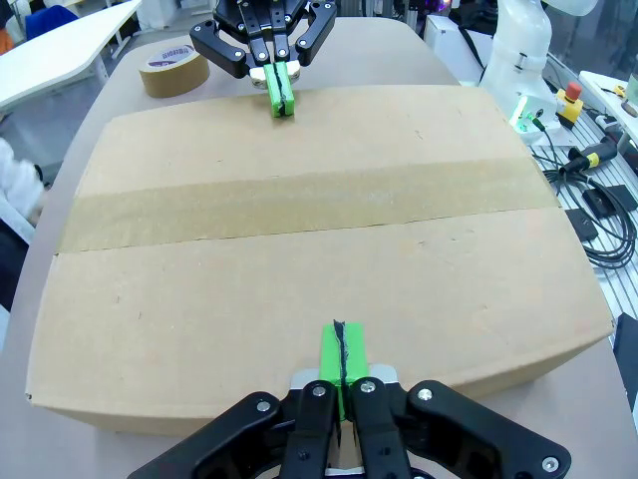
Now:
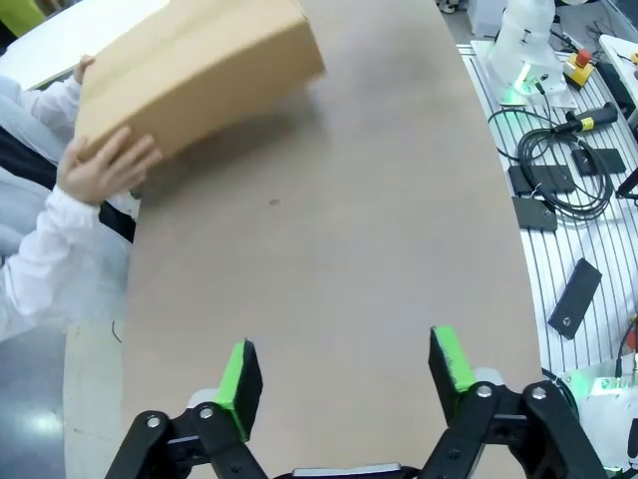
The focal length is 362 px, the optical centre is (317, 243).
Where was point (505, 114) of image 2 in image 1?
hidden
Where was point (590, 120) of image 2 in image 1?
[595, 155]
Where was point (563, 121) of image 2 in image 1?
[566, 161]
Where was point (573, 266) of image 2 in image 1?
[615, 326]
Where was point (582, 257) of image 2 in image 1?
[622, 312]
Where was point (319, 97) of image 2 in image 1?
hidden
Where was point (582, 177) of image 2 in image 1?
[599, 220]
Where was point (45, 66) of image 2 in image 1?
out of view
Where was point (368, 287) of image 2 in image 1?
hidden
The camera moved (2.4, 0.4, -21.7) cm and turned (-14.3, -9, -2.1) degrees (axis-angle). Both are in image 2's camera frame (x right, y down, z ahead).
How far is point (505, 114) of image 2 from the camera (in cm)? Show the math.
Match in image 1: hidden, so can't triangulate
Depth ≈ 71.3 cm
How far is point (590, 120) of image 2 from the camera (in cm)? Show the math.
Match in image 1: (595, 155)
Lens distortion: too large to triangulate
Depth ≈ 62.9 cm
